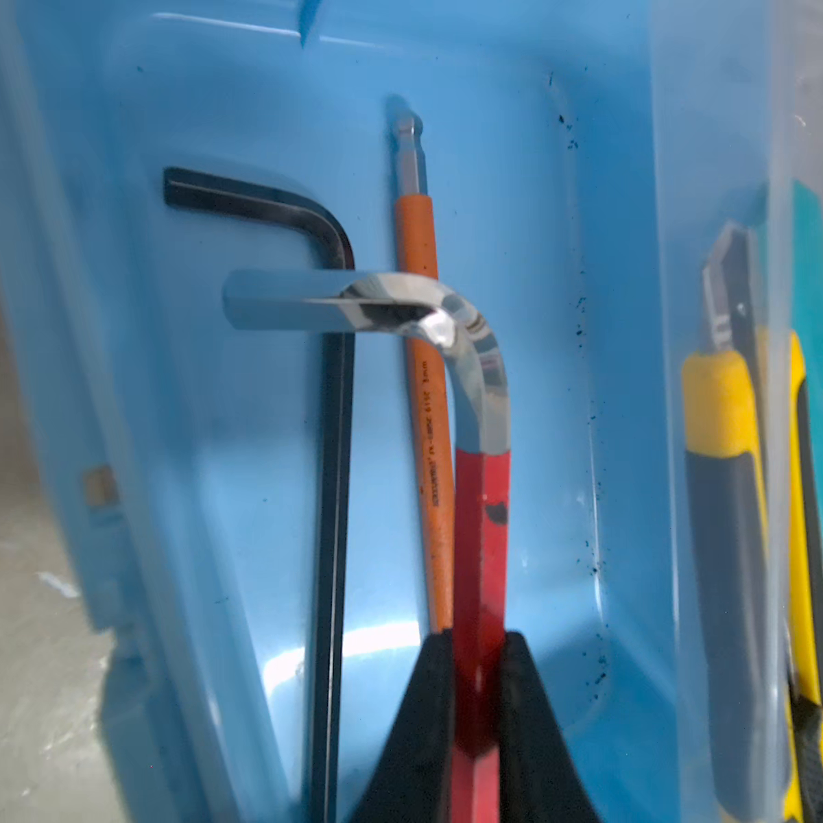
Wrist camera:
### If we keep only the pixel columns to the left of the black hex key at x=332, y=426's center, is the red hex key at x=481, y=513's center kept?
no

### Compared with the red hex key at x=481, y=513, which side edge of the frame is the black hex key at x=332, y=426 closer to, left or right?
left

### Moving straight from the camera at a steady speed, which of the black hex key at x=332, y=426 or the red hex key at x=481, y=513 would be reached sooner?
the red hex key

